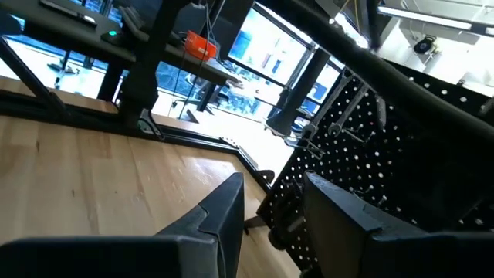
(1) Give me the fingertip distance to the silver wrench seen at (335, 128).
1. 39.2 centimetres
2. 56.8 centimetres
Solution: 1
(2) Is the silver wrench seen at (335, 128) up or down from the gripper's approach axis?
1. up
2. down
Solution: 2
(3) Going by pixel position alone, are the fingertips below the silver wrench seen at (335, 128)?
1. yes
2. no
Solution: 1
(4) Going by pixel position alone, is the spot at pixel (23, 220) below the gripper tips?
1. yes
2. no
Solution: 1
